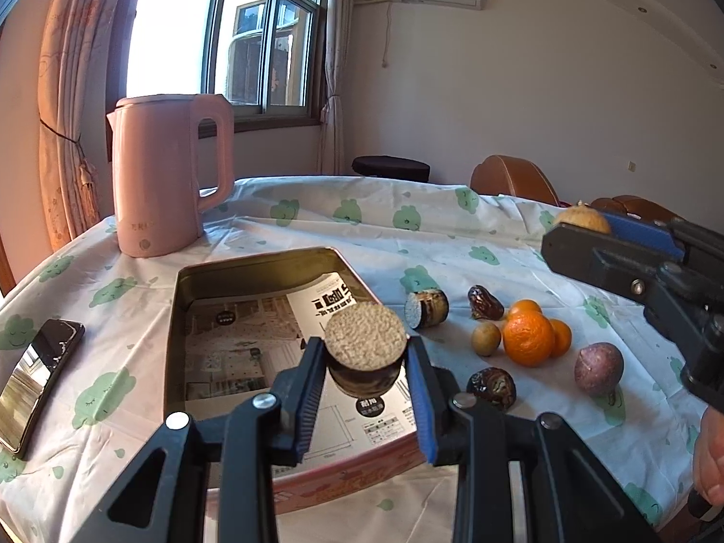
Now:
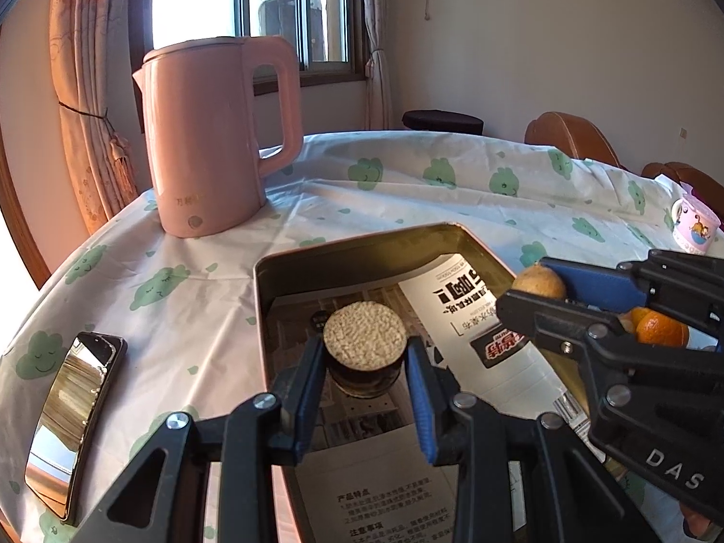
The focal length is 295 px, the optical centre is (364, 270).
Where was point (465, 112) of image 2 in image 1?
[413, 157]
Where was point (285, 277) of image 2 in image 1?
[200, 285]
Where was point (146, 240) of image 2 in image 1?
[105, 256]
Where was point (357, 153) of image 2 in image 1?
[279, 195]
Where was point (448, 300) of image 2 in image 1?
[321, 307]
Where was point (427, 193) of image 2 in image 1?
[333, 228]
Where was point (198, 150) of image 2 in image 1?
[151, 186]
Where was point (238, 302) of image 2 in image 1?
[168, 303]
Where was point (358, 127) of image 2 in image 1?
[310, 171]
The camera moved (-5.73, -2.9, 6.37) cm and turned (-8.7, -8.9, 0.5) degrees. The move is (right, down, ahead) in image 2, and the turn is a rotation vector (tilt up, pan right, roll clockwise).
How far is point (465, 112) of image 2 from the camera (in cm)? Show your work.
Same point in image 1: (413, 157)
Lens distortion: too large to triangulate
Depth by eye: about 209.6 cm
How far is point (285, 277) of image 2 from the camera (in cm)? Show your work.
Same point in image 1: (200, 285)
Lens distortion: too large to triangulate
Depth by eye: about 19.9 cm
